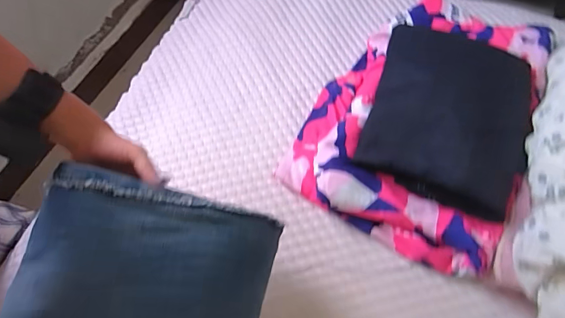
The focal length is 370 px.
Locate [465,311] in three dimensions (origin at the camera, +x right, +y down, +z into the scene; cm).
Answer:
(24.8, 20.6, 49.5)

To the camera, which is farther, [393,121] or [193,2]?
[193,2]

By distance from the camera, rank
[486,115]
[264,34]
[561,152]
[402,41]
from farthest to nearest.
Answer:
[264,34] → [402,41] → [486,115] → [561,152]

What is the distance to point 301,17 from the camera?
749mm

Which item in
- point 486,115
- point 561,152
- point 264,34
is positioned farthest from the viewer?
point 264,34

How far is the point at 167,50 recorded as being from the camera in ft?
2.390

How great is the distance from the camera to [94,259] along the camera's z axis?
33.6cm

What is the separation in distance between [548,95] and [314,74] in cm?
36.9

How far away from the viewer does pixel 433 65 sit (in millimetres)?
572

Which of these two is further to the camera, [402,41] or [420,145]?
[402,41]

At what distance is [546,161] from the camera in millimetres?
480

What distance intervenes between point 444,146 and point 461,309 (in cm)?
22.2

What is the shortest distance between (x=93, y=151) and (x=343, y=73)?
1.500 ft

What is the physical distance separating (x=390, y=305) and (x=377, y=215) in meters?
0.121

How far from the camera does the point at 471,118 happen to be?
0.520 m

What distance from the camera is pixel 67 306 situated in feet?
1.045

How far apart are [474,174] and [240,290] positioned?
1.107ft

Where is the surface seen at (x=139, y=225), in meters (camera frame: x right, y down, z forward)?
(-0.139, 0.064, 0.357)

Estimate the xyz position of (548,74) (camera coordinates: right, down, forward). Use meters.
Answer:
(0.420, -0.133, 0.578)

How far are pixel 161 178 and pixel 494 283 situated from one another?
0.447 m

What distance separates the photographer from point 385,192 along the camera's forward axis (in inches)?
20.90

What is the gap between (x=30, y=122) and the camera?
0.374 meters
